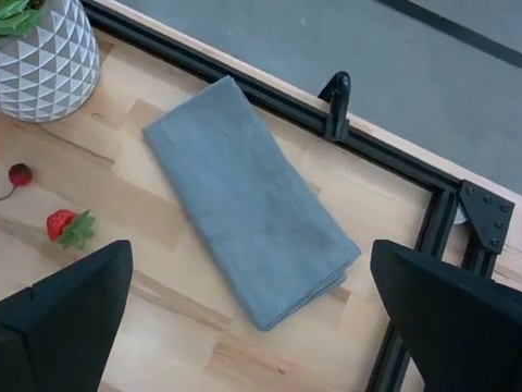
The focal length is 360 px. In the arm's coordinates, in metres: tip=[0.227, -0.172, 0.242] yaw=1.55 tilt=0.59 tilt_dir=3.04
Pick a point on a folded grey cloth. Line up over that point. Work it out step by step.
Folded grey cloth: pixel (246, 223)
Spot straight below the gripper: (227, 271)
Error right in the picture: about 0.019 m
Error up in the picture: about 0.047 m
Picture right, in the arm's axes = (cos(yaw), sin(yaw)) = (cos(1.55), sin(1.55)) = (0.021, 1.000)
Picture up, in the arm's axes = (-sin(yaw), cos(yaw)) = (-1.000, 0.021)
Move = error right * picture right + error up * picture up = 0.019 * (0.021, 1.000) + 0.047 * (-1.000, 0.021) = (-0.047, 0.020) m
Goal = tip + move = (0.227, -0.172) + (-0.047, 0.020) = (0.180, -0.152) m
Distance to move = sqrt((-0.047)^2 + 0.020^2) = 0.051 m
Lined up to begin with (within 0.02 m)? 0.051 >= 0.02, so no
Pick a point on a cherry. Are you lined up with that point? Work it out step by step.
Cherry: pixel (17, 174)
Spot straight below the gripper: (227, 271)
Error right in the picture: about -0.206 m
Error up in the picture: about 0.092 m
Picture right, in the arm's axes = (cos(yaw), sin(yaw)) = (cos(1.55), sin(1.55)) = (0.021, 1.000)
Picture up, in the arm's axes = (-sin(yaw), cos(yaw)) = (-1.000, 0.021)
Move = error right * picture right + error up * picture up = -0.206 * (0.021, 1.000) + 0.092 * (-1.000, 0.021) = (-0.096, -0.204) m
Goal = tip + move = (0.227, -0.172) + (-0.096, -0.204) = (0.131, -0.376) m
Distance to move = sqrt((-0.096)^2 + (-0.204)^2) = 0.225 m
Lined up (within 0.02 m)? 0.225 >= 0.02, so no
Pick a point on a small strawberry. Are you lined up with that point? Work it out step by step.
Small strawberry: pixel (61, 227)
Spot straight below the gripper: (227, 271)
Error right in the picture: about -0.155 m
Error up in the picture: about 0.039 m
Picture right, in the arm's axes = (cos(yaw), sin(yaw)) = (cos(1.55), sin(1.55)) = (0.021, 1.000)
Picture up, in the arm's axes = (-sin(yaw), cos(yaw)) = (-1.000, 0.021)
Move = error right * picture right + error up * picture up = -0.155 * (0.021, 1.000) + 0.039 * (-1.000, 0.021) = (-0.042, -0.154) m
Goal = tip + move = (0.227, -0.172) + (-0.042, -0.154) = (0.185, -0.326) m
Distance to move = sqrt((-0.042)^2 + (-0.154)^2) = 0.160 m
Lined up (within 0.02 m)? 0.160 >= 0.02, so no
